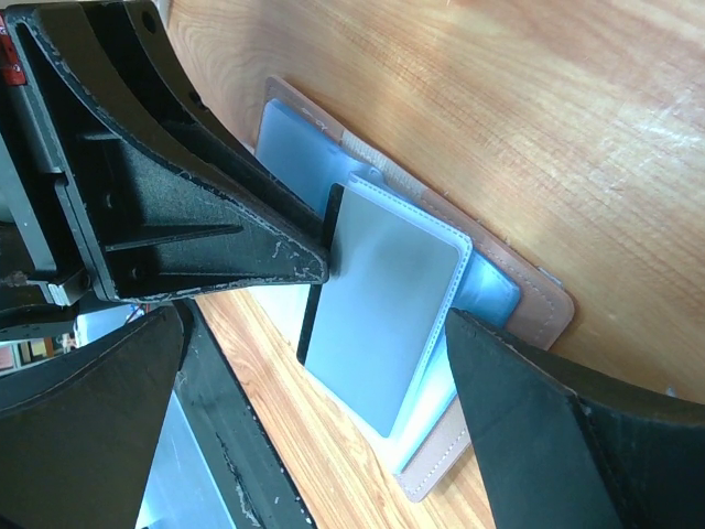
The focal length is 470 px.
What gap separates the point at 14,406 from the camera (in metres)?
0.07

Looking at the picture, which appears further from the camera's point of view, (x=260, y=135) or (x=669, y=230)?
(x=260, y=135)

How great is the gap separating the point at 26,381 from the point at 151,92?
12.1 cm

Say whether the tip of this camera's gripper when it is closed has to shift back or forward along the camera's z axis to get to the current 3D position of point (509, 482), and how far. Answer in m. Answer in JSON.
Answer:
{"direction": "back", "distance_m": 0.043}

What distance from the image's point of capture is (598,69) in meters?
0.11

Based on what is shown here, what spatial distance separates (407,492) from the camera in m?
0.19

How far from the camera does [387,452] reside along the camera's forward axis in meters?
0.19

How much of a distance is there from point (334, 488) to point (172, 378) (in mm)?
148

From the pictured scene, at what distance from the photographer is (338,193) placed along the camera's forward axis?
0.561ft

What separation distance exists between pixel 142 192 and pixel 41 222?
0.04 meters

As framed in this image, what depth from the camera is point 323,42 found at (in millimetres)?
185

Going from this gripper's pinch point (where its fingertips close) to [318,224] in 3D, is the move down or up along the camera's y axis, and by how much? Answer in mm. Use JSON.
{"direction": "up", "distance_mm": 33}

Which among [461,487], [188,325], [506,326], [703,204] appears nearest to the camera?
[703,204]

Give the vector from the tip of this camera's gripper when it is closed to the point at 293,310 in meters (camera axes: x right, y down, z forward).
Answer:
(-0.014, 0.006, 0.090)

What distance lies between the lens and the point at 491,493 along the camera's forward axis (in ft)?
0.39

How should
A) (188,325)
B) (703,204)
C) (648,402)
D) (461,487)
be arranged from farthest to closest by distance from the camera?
(188,325) → (461,487) → (703,204) → (648,402)

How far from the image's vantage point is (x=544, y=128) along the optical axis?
12.5 centimetres

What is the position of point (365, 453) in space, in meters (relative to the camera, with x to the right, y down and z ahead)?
(0.005, 0.086, 0.217)

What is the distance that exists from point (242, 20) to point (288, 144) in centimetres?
7.6

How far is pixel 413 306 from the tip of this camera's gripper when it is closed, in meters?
0.04

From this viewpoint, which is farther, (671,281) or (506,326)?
(506,326)

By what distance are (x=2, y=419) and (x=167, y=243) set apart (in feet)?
0.36

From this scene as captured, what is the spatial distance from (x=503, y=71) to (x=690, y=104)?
45mm

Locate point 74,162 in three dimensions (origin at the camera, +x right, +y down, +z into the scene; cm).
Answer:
(-9.0, -3.3, 14.7)

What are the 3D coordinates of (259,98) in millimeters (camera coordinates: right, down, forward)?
(-46, -81, 228)

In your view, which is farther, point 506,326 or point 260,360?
point 260,360

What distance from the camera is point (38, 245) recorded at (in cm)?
15.7
